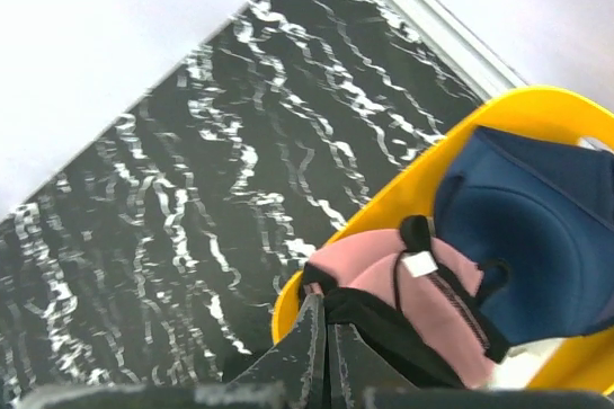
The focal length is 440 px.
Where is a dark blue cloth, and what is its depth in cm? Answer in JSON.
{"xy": [542, 224], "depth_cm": 32.0}
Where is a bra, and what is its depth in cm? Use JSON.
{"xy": [412, 281], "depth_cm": 31.1}
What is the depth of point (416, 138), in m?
0.49
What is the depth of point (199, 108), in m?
0.60
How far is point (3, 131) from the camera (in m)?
0.58
